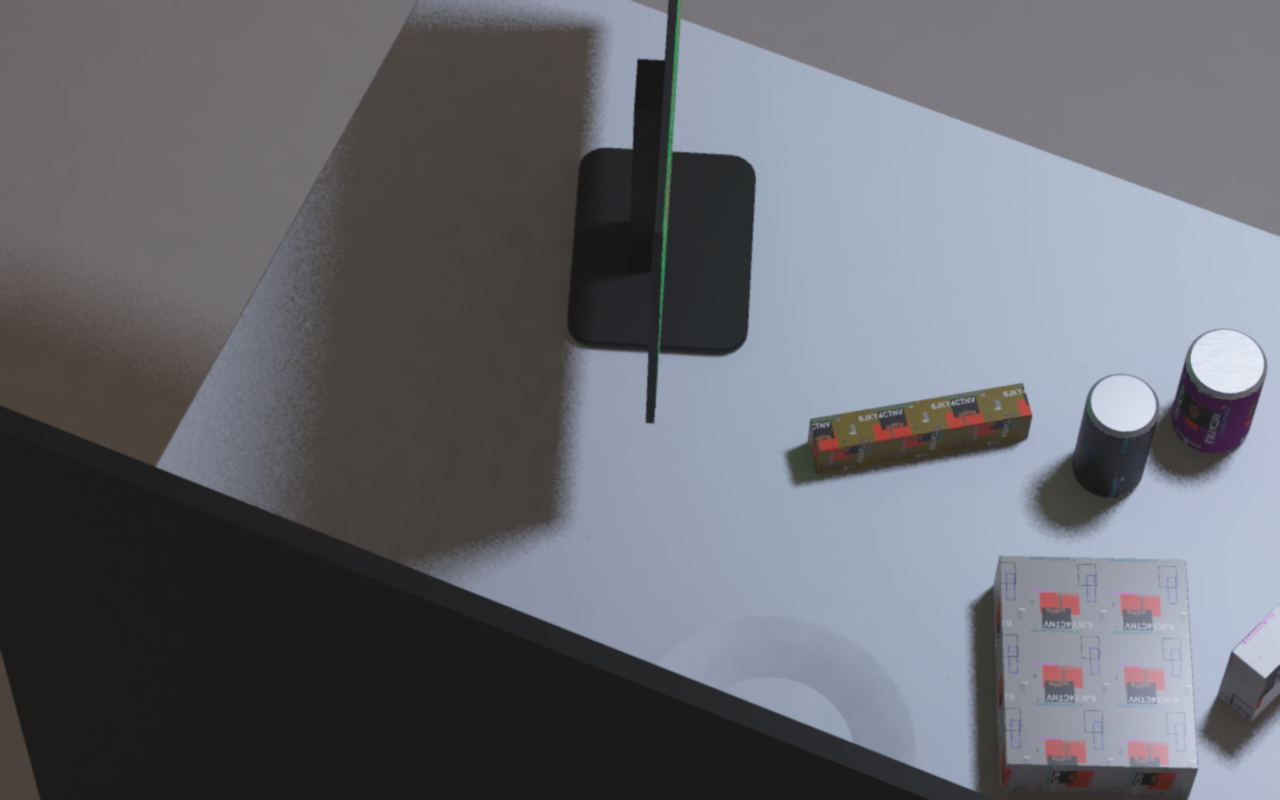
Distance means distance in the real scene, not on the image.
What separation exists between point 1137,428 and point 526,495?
1.837ft

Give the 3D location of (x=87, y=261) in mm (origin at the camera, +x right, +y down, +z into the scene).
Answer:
(-654, -164, 4805)

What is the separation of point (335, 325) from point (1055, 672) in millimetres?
758

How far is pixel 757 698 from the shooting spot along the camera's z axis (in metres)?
3.616

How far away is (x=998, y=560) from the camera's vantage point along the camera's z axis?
3.638m

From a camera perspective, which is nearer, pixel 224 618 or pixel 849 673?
pixel 224 618

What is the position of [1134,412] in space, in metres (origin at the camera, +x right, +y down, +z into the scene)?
(0.443, 0.011, 3.633)

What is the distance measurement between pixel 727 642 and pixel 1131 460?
402 mm

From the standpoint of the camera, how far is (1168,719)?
3553 millimetres

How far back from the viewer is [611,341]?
3.790 metres

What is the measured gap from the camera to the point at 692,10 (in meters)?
5.002

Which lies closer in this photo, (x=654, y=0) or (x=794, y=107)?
(x=794, y=107)

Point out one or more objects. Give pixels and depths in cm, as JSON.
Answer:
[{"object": "can", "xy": [1115, 435], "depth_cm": 362.5}]

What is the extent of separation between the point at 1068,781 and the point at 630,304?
626 millimetres

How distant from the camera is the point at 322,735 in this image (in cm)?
338.7

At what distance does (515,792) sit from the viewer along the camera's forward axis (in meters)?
3.318

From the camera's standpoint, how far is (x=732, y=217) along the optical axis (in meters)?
3.861

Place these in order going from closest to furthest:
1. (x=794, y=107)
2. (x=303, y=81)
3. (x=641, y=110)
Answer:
(x=641, y=110)
(x=794, y=107)
(x=303, y=81)
